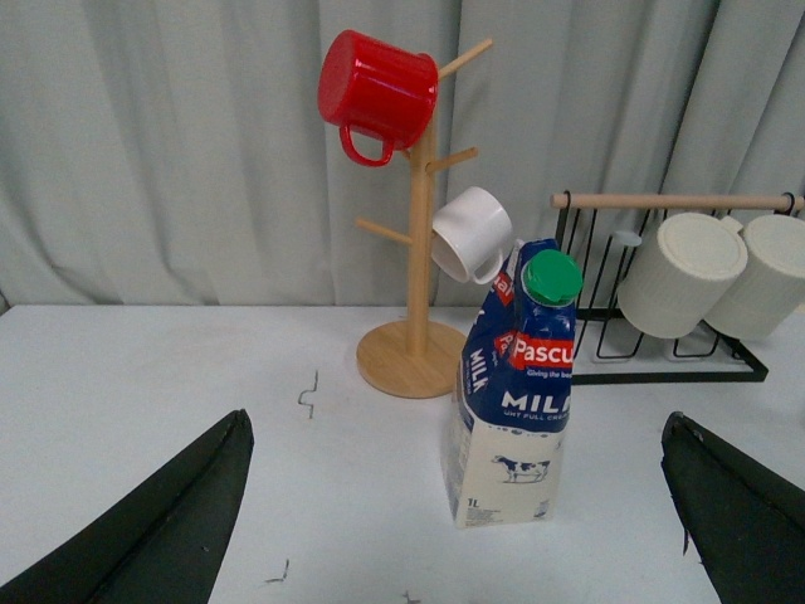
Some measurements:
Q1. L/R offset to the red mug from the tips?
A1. 1.0 in left, more or less.

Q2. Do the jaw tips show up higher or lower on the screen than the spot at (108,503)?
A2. In the shot, the jaw tips appear higher than the spot at (108,503).

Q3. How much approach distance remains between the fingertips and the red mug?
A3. The red mug is 11.9 in ahead.

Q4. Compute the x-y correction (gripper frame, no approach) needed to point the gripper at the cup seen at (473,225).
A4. The gripper should go 2.2 in right and 3.7 in down.

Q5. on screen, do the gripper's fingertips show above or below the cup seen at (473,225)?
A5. In the image, the gripper's fingertips are below the cup seen at (473,225).

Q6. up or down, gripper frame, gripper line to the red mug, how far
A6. Nudge it 1.1 in up.

